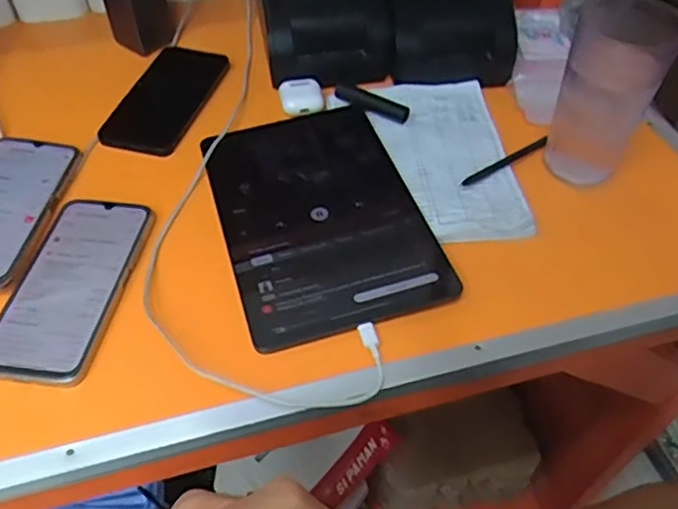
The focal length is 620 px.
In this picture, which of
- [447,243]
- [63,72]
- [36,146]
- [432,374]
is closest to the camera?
[432,374]

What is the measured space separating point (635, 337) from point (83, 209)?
0.470m

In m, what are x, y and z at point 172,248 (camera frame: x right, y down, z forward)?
(-0.138, -0.005, 0.514)

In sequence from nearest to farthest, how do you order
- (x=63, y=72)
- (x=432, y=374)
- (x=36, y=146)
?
(x=432, y=374)
(x=36, y=146)
(x=63, y=72)

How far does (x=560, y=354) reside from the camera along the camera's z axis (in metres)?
0.470

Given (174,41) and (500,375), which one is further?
(174,41)

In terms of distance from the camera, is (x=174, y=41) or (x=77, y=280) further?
(x=174, y=41)

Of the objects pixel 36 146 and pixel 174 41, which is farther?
pixel 174 41

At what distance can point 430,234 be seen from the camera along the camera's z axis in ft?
1.697

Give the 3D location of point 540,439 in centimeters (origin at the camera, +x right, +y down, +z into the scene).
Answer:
(31.9, 29.3, 97.8)

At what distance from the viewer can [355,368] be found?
45.4 centimetres

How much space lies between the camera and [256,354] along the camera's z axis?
452 mm

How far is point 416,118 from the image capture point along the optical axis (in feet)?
1.963

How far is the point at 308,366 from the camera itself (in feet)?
1.489

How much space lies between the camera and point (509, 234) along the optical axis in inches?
20.62

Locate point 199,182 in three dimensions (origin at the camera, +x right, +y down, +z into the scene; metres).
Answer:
(-0.126, -0.065, 0.560)

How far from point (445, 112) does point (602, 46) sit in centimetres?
14.3

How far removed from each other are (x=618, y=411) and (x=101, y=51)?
0.831m

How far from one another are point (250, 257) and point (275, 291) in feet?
0.138

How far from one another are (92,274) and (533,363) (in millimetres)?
348

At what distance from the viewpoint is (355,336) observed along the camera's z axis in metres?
0.456

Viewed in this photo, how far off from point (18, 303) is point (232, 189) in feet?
0.639

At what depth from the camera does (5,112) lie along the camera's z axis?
24.82 inches
